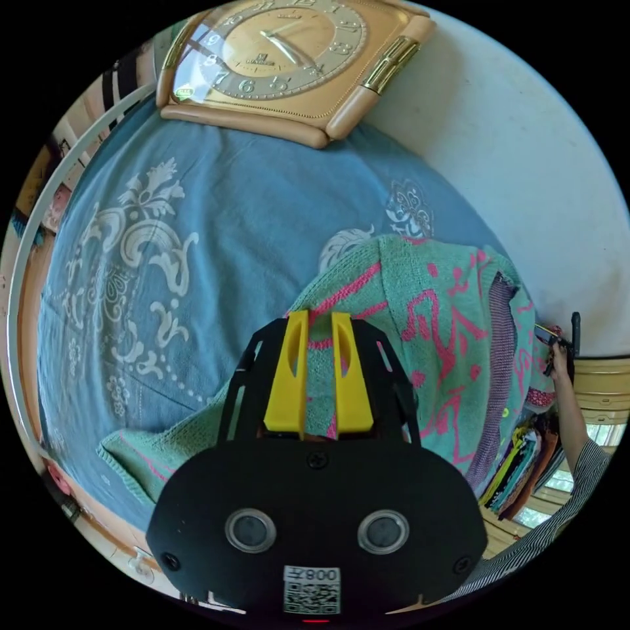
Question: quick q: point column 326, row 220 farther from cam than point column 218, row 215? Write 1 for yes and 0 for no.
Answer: 1

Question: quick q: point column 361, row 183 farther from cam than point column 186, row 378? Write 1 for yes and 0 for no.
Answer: 1

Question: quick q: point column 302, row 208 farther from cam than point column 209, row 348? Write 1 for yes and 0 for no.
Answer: 1

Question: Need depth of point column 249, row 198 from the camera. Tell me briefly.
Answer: Depth: 22.3 centimeters.

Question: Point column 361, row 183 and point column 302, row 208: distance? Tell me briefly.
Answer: I'd say 14.0 centimeters.

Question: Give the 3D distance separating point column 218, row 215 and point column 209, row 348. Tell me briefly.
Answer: roughly 18.0 centimeters

